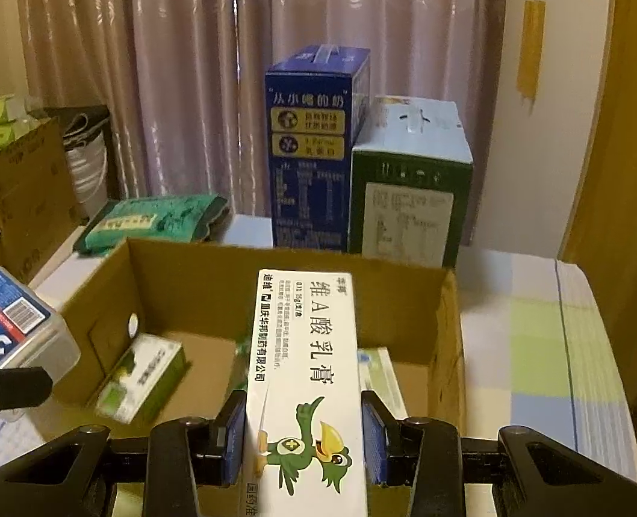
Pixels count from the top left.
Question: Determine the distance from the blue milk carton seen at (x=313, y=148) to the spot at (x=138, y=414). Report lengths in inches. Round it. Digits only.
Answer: 12

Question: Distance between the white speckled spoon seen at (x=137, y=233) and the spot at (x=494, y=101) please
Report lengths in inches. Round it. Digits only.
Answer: not found

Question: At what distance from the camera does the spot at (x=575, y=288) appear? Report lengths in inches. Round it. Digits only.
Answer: 23

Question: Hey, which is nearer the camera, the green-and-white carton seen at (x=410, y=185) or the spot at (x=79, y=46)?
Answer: green-and-white carton seen at (x=410, y=185)

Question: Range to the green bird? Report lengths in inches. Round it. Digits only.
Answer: 4

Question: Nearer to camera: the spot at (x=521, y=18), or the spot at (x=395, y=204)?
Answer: spot at (x=395, y=204)

